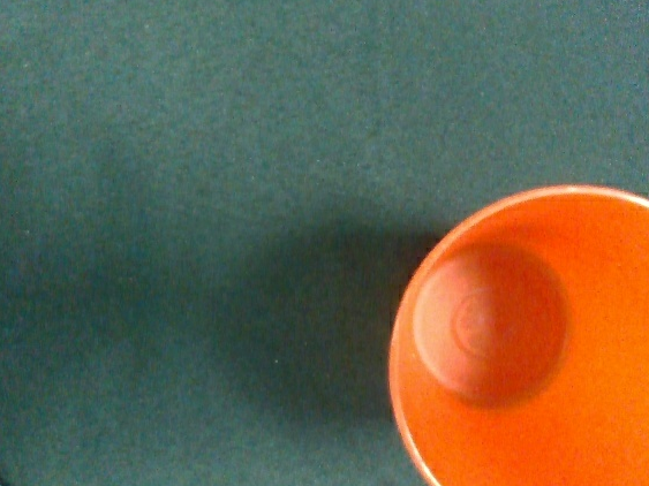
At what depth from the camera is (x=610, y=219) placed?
0.164 meters

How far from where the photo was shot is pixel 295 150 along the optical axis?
0.230 meters

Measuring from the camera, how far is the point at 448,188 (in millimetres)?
229

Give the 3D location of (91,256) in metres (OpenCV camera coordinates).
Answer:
(-0.077, 0.004, 0.232)

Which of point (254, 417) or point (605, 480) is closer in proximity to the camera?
point (605, 480)

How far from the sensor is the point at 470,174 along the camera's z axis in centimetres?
22.9

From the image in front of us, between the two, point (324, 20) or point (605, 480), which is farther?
point (324, 20)

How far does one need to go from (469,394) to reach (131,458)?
0.113 meters

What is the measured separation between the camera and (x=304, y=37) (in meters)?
0.230

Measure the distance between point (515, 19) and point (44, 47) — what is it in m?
0.153

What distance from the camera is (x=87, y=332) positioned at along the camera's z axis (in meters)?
0.232

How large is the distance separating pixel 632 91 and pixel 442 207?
7.1cm

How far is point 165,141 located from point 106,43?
0.037 meters

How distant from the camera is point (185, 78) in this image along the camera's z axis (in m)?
0.231

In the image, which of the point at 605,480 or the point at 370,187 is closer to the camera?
the point at 605,480

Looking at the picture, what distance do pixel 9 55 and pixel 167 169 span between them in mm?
63

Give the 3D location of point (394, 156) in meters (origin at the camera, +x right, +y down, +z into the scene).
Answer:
(0.023, -0.029, 0.229)

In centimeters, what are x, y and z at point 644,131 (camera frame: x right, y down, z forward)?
(10.3, -3.6, 22.7)

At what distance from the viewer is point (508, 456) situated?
0.189 metres

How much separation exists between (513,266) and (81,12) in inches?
6.41

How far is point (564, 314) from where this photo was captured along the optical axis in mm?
225
